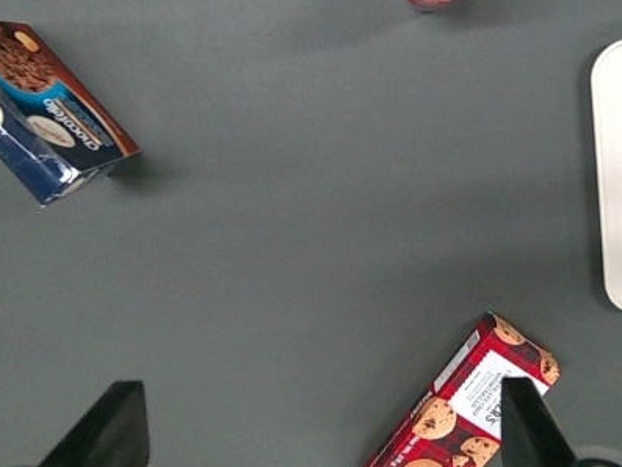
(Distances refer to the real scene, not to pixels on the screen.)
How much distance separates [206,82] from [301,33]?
95 millimetres

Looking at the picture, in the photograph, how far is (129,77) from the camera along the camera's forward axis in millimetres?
544

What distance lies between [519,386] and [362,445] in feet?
1.735

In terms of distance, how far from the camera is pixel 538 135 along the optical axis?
531 mm

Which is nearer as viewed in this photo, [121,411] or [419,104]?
[121,411]

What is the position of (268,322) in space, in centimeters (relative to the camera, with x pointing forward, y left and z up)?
(59.8, 3.9, -8.4)

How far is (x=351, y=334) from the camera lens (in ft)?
1.959

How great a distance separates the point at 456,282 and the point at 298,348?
0.166 metres

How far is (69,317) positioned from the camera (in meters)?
0.607

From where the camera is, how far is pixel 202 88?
1.765 feet

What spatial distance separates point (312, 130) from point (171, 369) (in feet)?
0.895

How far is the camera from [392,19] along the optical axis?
50.8 cm

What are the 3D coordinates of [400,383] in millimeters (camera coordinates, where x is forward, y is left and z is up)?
(611, -90, -148)

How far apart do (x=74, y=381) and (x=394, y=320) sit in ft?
1.046

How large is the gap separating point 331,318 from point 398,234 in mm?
106

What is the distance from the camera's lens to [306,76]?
1.727ft

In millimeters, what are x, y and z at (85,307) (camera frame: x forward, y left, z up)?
(603, 212, -69)

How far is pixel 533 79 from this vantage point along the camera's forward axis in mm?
517

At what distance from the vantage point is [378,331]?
59.4 cm

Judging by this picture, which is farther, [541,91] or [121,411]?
[541,91]

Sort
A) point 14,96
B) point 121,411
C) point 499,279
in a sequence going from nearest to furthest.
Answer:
point 121,411 → point 14,96 → point 499,279

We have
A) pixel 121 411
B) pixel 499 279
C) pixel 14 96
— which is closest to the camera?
pixel 121 411
